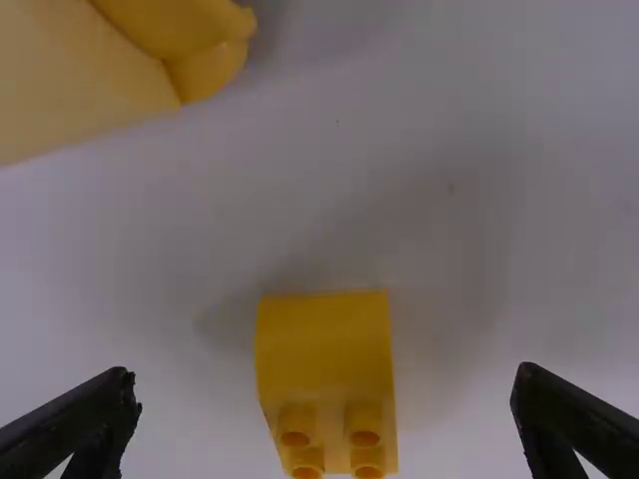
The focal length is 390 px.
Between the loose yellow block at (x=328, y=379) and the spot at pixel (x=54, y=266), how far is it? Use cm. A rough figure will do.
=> 7
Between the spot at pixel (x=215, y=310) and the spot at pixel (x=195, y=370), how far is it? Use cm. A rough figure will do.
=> 3
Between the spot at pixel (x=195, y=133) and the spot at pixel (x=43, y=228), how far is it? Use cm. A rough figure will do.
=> 5
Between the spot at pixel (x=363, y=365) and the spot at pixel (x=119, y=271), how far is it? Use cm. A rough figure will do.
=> 6
